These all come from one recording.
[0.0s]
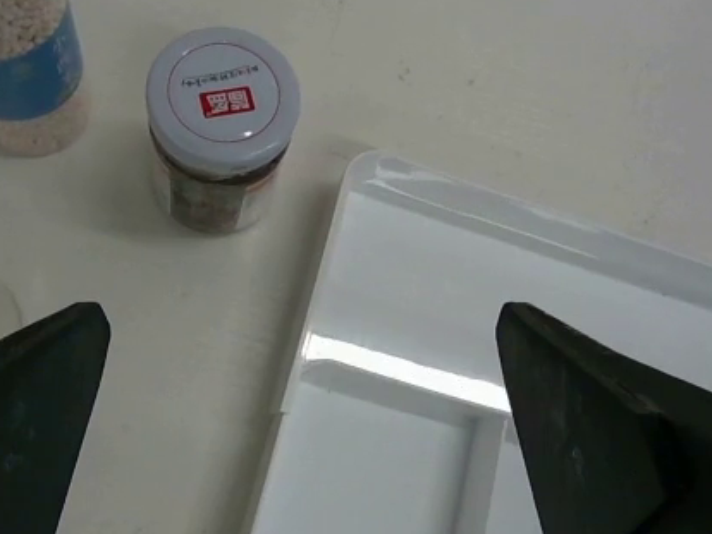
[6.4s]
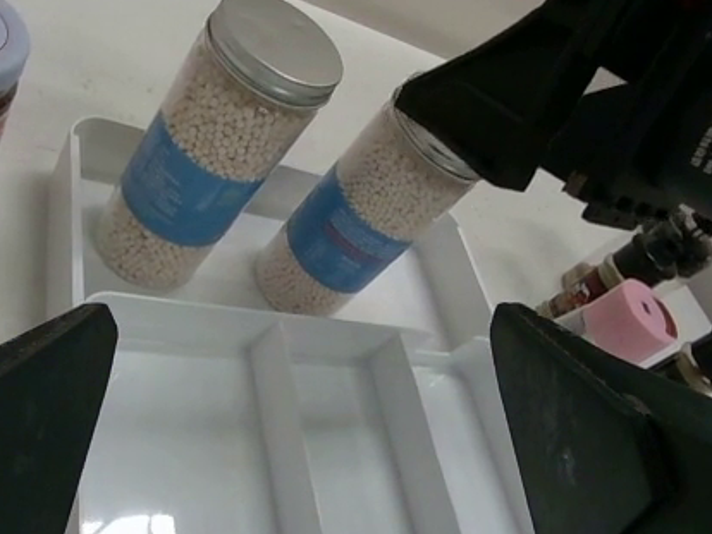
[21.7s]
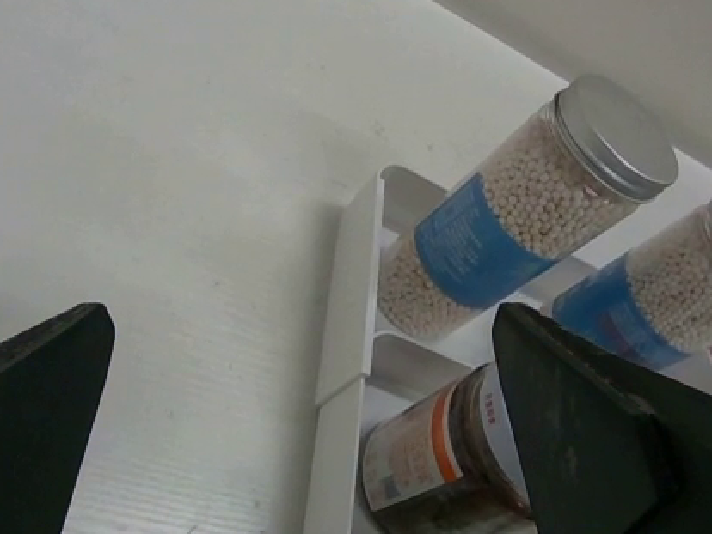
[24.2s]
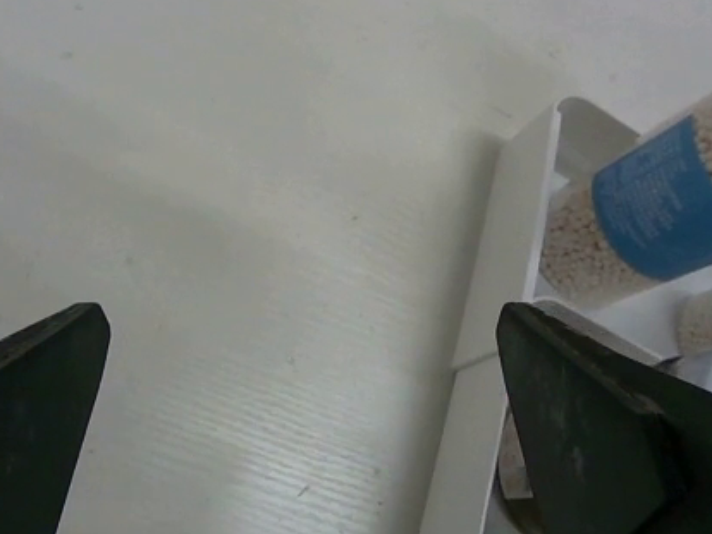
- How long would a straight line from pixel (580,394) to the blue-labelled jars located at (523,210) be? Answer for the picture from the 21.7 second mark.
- 19.5 cm.
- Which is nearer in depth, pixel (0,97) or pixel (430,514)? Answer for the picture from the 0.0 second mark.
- Pixel (0,97).
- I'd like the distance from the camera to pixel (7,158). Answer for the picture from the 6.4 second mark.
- 33.9 cm.
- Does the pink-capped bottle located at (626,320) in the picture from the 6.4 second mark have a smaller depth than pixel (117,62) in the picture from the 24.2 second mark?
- No.
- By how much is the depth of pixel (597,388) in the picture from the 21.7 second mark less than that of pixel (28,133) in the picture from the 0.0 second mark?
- 20.9 cm.
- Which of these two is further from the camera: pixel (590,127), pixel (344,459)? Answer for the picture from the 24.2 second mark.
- Pixel (590,127).
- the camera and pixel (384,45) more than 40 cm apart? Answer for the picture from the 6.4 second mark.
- Yes.
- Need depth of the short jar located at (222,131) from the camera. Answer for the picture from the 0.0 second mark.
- 25.7 cm.
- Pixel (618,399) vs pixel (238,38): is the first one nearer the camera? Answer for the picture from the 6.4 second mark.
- Yes.
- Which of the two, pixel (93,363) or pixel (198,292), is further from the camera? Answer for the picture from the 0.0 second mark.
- Pixel (198,292).
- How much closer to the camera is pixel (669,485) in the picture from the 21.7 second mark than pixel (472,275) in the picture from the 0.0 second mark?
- 29.5 cm.
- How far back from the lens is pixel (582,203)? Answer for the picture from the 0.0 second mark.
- 40.4 cm.
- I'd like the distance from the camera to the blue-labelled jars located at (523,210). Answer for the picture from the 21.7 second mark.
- 28.7 cm.
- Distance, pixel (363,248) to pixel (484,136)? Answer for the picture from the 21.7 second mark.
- 22.9 cm.
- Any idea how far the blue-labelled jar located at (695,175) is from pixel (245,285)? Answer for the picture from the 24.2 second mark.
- 16.6 cm.
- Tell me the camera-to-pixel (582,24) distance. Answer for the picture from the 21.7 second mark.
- 64.5 cm.
